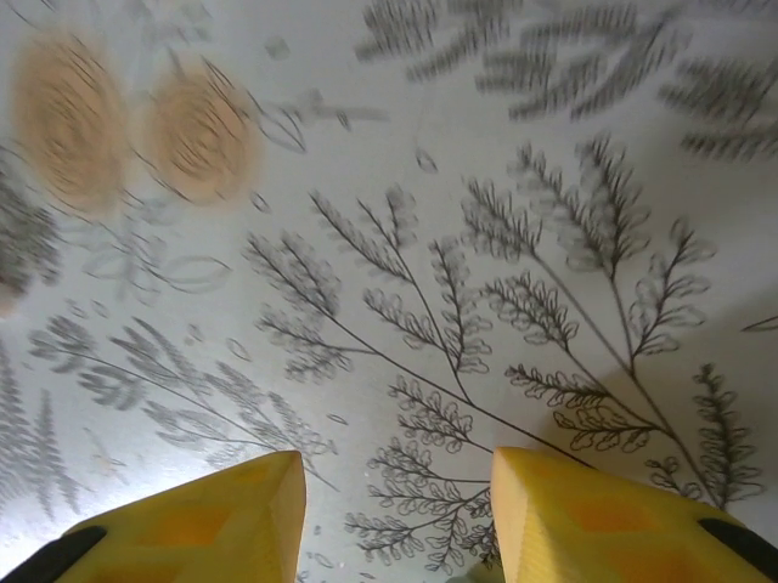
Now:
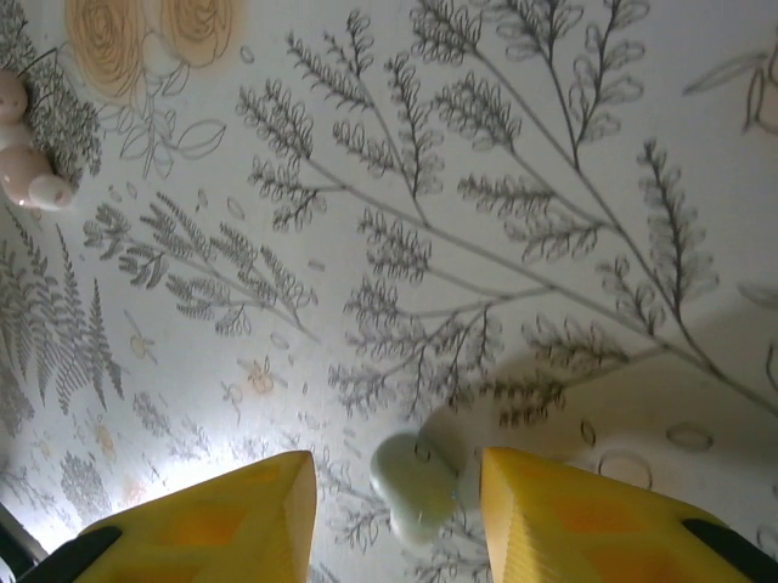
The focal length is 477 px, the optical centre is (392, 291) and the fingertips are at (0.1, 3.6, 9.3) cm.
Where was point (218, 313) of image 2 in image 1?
[211, 447]
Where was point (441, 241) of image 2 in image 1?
[484, 417]
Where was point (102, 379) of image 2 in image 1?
[50, 492]
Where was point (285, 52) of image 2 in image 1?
[308, 210]
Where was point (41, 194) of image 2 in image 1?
out of view
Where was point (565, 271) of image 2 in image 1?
[614, 461]
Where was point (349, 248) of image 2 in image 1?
[378, 408]
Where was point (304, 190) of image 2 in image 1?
[326, 346]
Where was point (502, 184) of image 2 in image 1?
[554, 377]
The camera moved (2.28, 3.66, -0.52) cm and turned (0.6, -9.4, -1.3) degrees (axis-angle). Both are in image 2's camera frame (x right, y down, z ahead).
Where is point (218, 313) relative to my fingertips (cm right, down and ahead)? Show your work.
Same point in image 1: (211, 447)
Lens distortion: small
Without the rotation = (211, 447) rotated by (-0.6, 9.4, 1.3) degrees = (292, 442)
Disparity in y = 442 - 313 = 129 px
Pixels from centre = 442 - 291 = 151 px
Depth = (focal length × move down - pixels from centre × move ahead) / disparity = (477 × 3.66 - 151 × (-0.52)) / 129 = (1745.82 - (-78.52)) / 129 = 1824.34 / 129 = 14.1 cm
Right of the camera = (x - centre x) × depth / focal length = (218 - 392) × 14.1 / 477 = -5.1 cm
Down from the camera = (y - centre y) × depth / focal length = (313 - 291) × 14.1 / 477 = 0.7 cm
Offset = (right, down, depth) - fingertips = (-5.1, 0.7, 14.1) - (0.1, 3.6, 9.3) = (-5.2, -2.9, 4.8) cm
Would closing now pinch that exact spot? no
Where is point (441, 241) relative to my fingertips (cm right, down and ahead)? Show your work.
Same point in image 1: (484, 417)
Lens distortion: small
Without the rotation = (484, 417) rotated by (-0.6, 9.4, 1.3) degrees = (566, 431)
Disparity in y = 431 - 241 = 190 px
Pixels from centre = 431 - 291 = 140 px
Depth = (focal length × move down - pixels from centre × move ahead) / disparity = (477 × 3.66 - 140 × (-0.52)) / 190 = (1745.82 - (-72.8)) / 190 = 1818.62 / 190 = 9.6 cm
Right of the camera = (x - centre x) × depth / focal length = (441 - 392) × 9.6 / 477 = 1.0 cm
Down from the camera = (y - centre y) × depth / focal length = (241 - 291) × 9.6 / 477 = -1.0 cm
Offset = (right, down, depth) - fingertips = (1.0, -1.0, 9.6) - (0.1, 3.6, 9.3) = (0.9, -4.6, 0.3) cm
Would closing now pinch that exact spot? no
